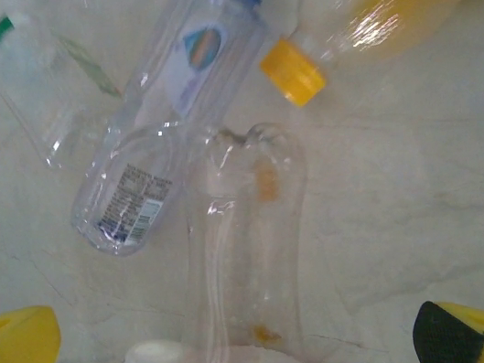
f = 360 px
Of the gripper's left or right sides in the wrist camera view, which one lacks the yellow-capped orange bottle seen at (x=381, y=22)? left
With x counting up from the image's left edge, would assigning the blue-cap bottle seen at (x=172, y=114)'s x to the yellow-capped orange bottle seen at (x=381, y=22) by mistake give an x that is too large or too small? too small
